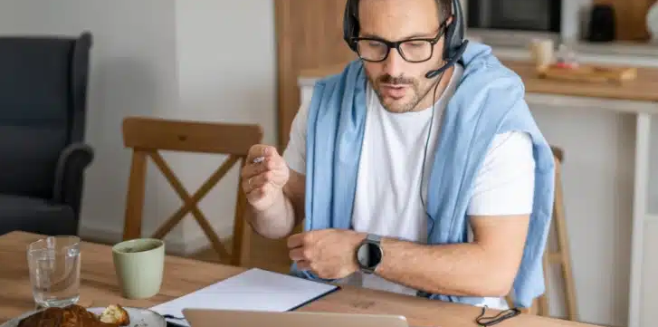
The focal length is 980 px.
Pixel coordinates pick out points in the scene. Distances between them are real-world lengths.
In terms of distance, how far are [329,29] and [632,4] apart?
4.91 feet

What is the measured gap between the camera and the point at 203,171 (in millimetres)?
4280

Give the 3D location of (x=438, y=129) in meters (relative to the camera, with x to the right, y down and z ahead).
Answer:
(0.19, -0.06, 1.75)

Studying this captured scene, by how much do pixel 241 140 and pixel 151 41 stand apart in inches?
83.1

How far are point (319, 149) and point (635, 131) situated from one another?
1402 mm

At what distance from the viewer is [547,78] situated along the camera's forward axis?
3019 millimetres

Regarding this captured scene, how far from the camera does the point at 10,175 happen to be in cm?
359

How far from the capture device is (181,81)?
4.10m

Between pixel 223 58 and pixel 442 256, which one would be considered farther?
pixel 223 58

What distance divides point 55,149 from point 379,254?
2316 millimetres

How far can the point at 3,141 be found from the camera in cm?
363

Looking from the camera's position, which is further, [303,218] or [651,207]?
[651,207]

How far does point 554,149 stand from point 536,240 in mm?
992

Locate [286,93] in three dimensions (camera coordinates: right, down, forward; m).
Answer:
(-0.20, -0.32, 4.54)

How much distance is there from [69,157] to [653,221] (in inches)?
76.4

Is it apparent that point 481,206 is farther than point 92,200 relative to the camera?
No

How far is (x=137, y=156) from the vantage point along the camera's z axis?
7.35 ft

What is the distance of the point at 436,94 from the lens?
175 cm

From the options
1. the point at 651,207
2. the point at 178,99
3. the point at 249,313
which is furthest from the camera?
the point at 178,99

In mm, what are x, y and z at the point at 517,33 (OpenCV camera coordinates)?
(944, -649, 4907)

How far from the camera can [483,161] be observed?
5.38 feet

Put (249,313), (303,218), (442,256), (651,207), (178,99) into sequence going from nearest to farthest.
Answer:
1. (249,313)
2. (442,256)
3. (303,218)
4. (651,207)
5. (178,99)

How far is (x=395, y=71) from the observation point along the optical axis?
1661 mm
